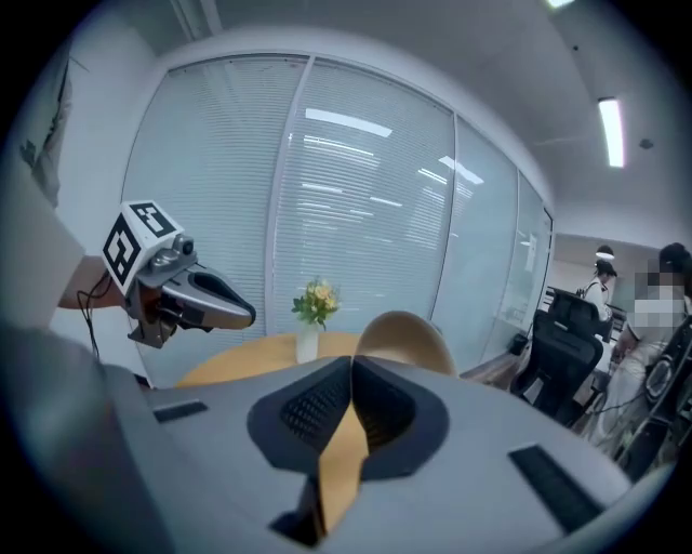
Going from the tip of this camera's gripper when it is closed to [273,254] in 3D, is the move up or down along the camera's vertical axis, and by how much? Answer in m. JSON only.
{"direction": "up", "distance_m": 0.163}

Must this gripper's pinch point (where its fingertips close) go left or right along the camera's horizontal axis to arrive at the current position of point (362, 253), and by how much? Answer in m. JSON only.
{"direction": "right", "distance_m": 0.073}

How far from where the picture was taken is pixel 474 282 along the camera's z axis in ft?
3.950

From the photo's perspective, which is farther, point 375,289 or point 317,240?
point 375,289

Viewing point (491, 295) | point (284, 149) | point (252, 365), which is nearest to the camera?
point (252, 365)

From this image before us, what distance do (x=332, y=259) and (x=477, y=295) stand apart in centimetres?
133.0

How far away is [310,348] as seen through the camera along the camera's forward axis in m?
0.512

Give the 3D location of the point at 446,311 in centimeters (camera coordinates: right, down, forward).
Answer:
(74.6, 27.2, 116.3)

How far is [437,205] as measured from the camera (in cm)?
95.9

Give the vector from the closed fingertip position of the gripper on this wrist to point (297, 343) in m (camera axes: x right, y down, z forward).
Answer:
(-0.175, 0.176, 0.413)

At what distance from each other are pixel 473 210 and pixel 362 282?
3.433ft

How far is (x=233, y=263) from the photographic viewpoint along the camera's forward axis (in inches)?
28.96

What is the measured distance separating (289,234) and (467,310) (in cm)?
151.4

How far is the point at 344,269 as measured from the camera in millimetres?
896

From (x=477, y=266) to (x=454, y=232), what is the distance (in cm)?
43.1

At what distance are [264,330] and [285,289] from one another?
0.291 m

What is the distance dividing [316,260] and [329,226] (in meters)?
0.189

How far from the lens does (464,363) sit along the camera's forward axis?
144.3cm

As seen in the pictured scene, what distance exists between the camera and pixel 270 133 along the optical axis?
0.628 m

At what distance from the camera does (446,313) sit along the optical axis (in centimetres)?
116.8

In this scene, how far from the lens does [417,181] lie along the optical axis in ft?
2.920

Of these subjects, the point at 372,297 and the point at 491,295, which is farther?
the point at 491,295

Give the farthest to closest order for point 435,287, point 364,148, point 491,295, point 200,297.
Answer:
point 491,295 > point 435,287 > point 364,148 > point 200,297

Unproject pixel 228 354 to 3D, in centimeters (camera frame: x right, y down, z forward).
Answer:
(-47.0, 29.9, 50.4)

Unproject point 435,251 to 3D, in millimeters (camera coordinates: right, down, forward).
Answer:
(571, -169, 1029)

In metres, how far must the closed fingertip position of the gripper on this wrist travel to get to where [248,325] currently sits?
0.129

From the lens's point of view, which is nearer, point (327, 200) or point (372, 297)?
point (327, 200)
